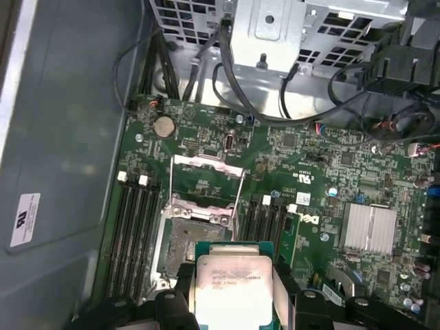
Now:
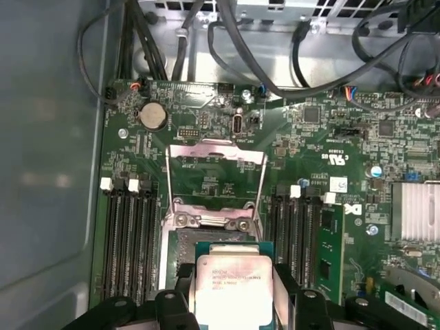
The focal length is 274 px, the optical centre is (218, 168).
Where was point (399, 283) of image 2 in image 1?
[332, 278]
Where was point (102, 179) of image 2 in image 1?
[120, 172]
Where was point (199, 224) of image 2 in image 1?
[190, 216]
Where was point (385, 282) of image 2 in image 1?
[326, 277]
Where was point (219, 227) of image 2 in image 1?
[205, 220]
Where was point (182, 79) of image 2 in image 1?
[191, 99]
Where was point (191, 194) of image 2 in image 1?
[186, 192]
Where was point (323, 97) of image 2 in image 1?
[300, 128]
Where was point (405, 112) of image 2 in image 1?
[364, 147]
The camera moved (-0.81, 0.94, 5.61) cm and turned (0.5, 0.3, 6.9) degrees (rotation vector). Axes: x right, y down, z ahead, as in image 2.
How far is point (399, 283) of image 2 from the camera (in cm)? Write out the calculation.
Match in image 1: (332, 278)
Lens distortion: small
With the camera's turn undone = (332, 278) rotated by (-0.5, -0.3, -6.9) degrees = (343, 266)
Disparity in x = 343 - 399 = -56 px
Pixels from centre = 343 - 218 = 125 px
Depth = (focal length * move right - pixels from centre * move ahead) / disparity = (274 * (-0.81) - 125 * 5.61) / (-56) = (-221.94 - 701.25) / (-56) = -923.19 / (-56) = 16.5 cm
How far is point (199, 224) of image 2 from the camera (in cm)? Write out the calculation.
Match in image 1: (190, 216)
Lens distortion: small
With the camera's turn undone = (190, 216) rotated by (-0.5, -0.3, -6.9) degrees = (195, 222)
Disparity in x = 195 - 199 = -4 px, too small to triangulate
Depth by eye ~ 20.3 cm
